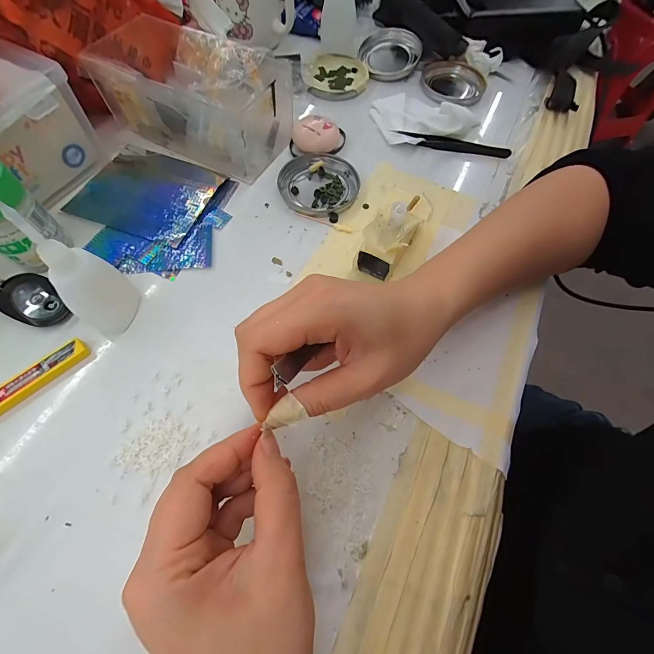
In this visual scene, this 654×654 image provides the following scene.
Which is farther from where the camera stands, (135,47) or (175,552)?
(135,47)

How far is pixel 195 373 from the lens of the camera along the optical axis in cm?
25.6

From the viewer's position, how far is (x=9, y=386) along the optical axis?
239 millimetres

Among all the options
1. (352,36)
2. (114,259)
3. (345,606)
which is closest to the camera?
(345,606)

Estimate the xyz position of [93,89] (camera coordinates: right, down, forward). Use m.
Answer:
(-0.230, -0.234, 0.333)

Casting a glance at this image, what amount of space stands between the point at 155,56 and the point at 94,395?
36.2 cm

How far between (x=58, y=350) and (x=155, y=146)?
0.779 feet

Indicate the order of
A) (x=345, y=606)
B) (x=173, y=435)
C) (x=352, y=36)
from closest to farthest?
(x=345, y=606) → (x=173, y=435) → (x=352, y=36)

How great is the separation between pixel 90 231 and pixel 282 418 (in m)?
0.267

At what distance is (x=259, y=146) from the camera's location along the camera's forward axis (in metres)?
0.337

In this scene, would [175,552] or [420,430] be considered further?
[420,430]

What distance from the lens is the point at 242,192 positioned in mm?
338

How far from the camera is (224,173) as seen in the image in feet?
1.136

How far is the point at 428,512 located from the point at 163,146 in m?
0.415

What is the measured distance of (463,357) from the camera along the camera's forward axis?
26.9cm

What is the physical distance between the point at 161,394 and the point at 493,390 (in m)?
0.247

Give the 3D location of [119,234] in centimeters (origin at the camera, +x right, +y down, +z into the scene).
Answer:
(-18.6, -8.3, 30.3)

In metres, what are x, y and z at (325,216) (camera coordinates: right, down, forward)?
(-0.001, -0.106, 0.324)

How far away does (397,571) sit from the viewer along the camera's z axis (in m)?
0.202

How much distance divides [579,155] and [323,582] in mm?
355

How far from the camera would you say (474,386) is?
0.258 m

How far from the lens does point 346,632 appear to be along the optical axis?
194 millimetres
